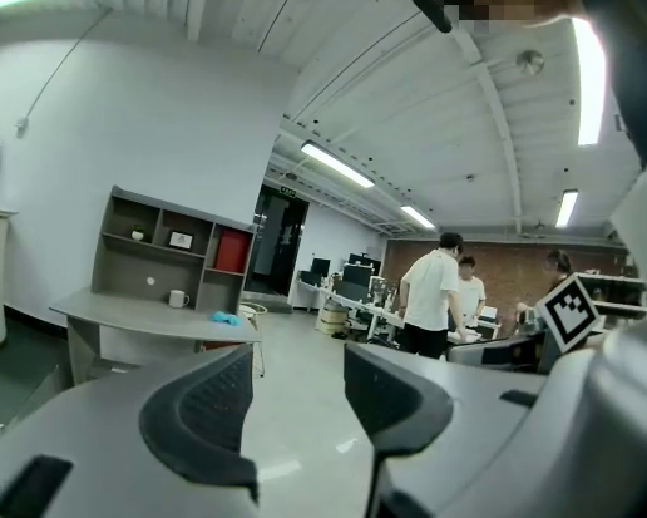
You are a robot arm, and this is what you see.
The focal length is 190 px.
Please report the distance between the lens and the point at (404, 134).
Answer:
Approximately 81.2 in.
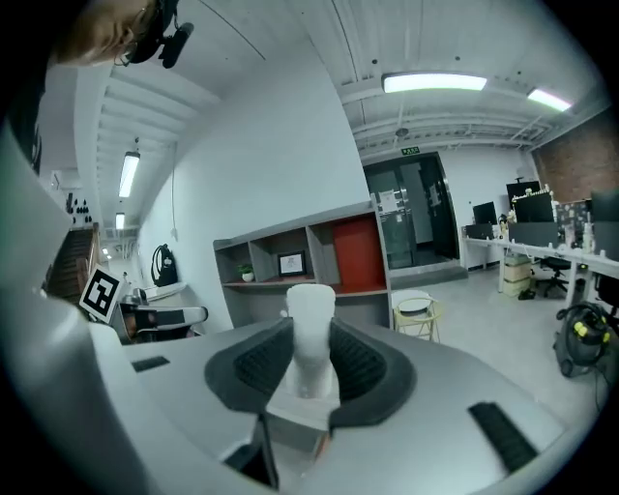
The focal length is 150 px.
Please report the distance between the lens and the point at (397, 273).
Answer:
Approximately 117.1 in.
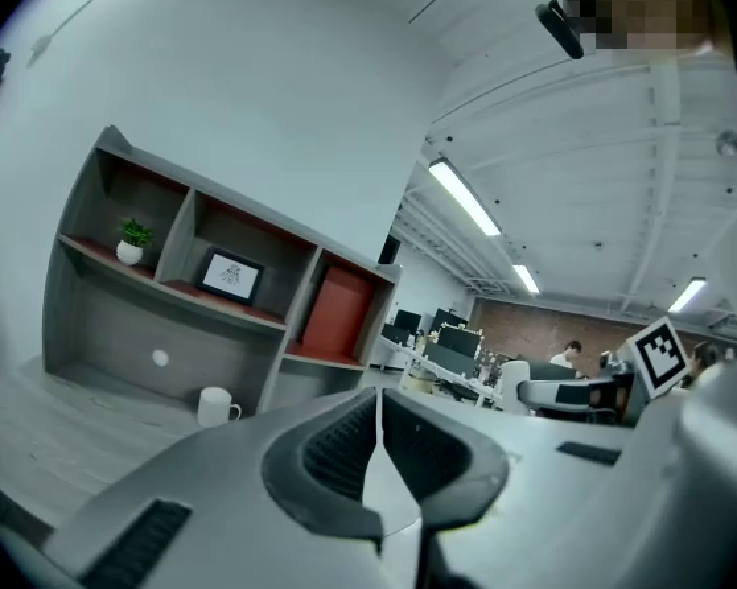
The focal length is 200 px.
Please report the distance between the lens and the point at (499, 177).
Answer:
Approximately 68.7 in.
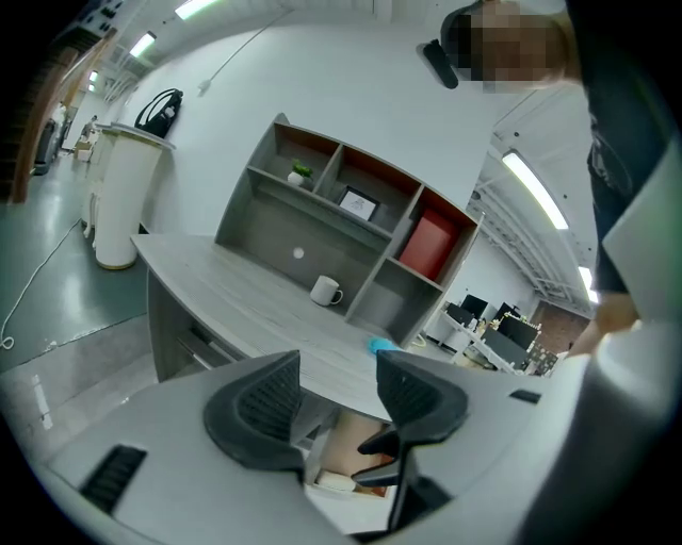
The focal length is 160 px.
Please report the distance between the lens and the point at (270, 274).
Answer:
Approximately 24.5 in.
